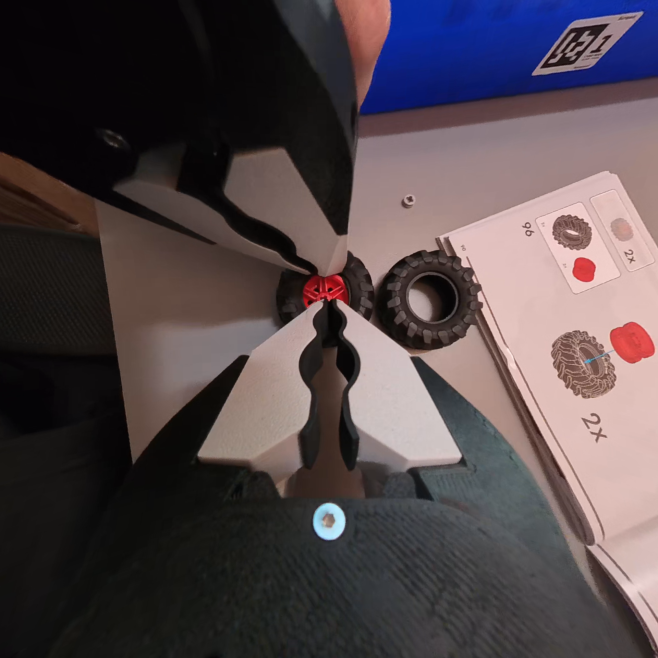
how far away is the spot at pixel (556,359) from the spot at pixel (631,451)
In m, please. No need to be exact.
The distance of the spot at pixel (631,451) from the spot at pixel (556,359) is about 0.06 metres.

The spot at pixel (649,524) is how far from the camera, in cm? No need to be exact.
The estimated depth of the spot at pixel (649,524) from the camera is 15 centimetres.

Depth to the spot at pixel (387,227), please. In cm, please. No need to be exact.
The depth of the spot at pixel (387,227) is 18 centimetres.

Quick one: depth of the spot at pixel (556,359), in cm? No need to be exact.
The camera is separated from the spot at pixel (556,359) by 17 centimetres.

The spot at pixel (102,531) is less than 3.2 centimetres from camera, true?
no

